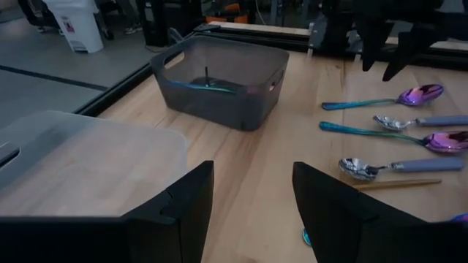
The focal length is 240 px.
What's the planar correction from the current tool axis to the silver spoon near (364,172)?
Right: 14.1 centimeters and down: 8.2 centimeters.
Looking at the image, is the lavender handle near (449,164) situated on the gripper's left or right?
Right.
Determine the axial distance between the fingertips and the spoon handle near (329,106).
Approximately 29.4 centimeters.
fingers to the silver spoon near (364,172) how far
Approximately 22.2 centimeters.
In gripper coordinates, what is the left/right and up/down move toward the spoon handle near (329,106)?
Right: 14.7 centimeters and down: 3.7 centimeters.
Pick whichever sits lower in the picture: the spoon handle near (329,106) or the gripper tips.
The gripper tips.
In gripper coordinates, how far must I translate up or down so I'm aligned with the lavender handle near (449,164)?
Down: 8.0 centimeters.
